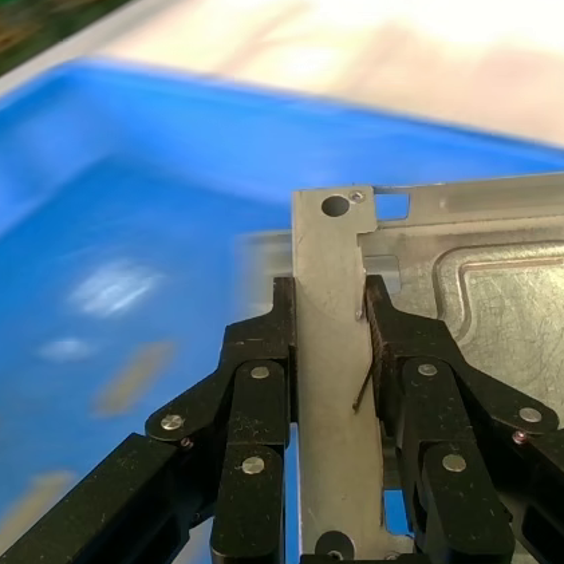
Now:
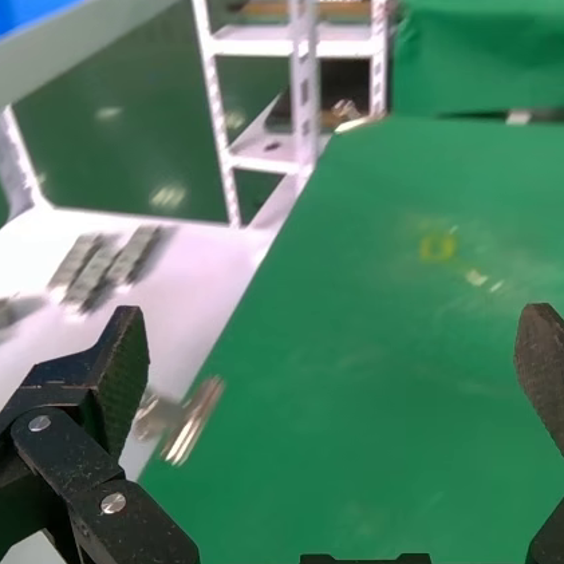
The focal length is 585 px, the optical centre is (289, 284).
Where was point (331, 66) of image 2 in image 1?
hidden
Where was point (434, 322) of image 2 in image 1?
out of view
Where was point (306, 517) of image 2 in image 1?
out of view
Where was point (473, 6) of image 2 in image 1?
out of view
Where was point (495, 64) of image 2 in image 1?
out of view
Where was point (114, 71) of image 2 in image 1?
hidden
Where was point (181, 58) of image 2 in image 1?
hidden
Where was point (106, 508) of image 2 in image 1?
on the gripper
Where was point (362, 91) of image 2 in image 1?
out of view
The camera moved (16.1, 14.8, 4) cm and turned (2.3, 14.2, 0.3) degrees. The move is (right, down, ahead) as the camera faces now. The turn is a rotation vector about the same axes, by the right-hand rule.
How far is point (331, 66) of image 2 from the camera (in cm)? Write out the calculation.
Match in image 1: hidden, so can't triangulate
Depth ≈ 167.2 cm
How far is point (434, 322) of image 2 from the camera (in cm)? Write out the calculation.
Match in image 1: out of view, so can't triangulate
Depth ≈ 49.3 cm
